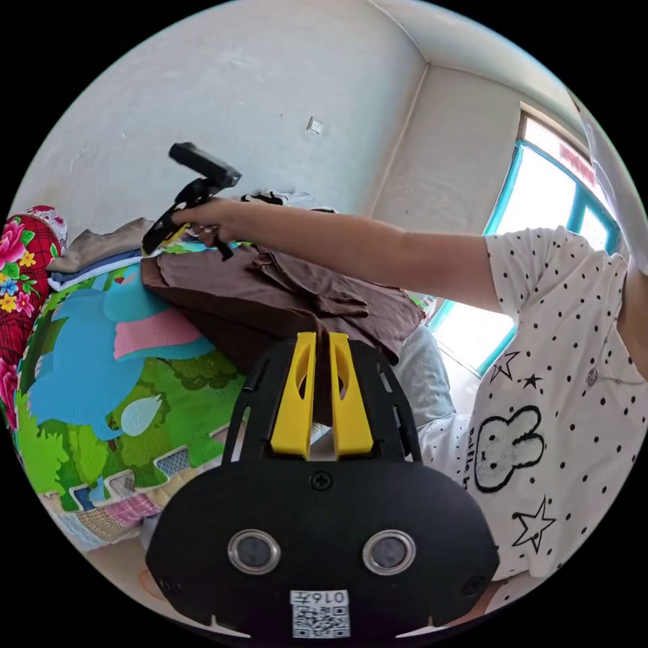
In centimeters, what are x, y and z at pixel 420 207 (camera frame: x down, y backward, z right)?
(-148.2, -184.9, 114.7)

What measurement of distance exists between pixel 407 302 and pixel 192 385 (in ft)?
2.380

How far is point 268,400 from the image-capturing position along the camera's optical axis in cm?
7.6

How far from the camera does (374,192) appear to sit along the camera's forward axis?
80.22 inches

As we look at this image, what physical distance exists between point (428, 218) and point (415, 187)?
0.429 metres

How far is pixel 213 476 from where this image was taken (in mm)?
42

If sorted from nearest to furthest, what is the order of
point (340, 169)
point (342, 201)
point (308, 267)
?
point (308, 267), point (340, 169), point (342, 201)

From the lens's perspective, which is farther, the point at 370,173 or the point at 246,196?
the point at 370,173

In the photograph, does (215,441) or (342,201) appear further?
(342,201)

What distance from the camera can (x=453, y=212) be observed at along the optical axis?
1631mm

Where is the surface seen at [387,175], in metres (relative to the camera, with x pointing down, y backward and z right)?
(-2.010, -1.916, 0.795)

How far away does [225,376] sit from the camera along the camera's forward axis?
271 mm

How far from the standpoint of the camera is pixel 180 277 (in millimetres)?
441

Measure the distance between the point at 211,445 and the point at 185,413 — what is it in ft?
0.190

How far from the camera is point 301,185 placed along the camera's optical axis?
4.266 feet

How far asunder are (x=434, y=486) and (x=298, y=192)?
67.07 inches

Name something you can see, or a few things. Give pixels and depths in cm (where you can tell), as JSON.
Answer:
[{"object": "brown t-shirt", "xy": [283, 297], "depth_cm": 50.4}, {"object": "cartoon-print mat", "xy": [101, 378]}]

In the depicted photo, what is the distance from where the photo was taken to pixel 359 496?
4.1cm
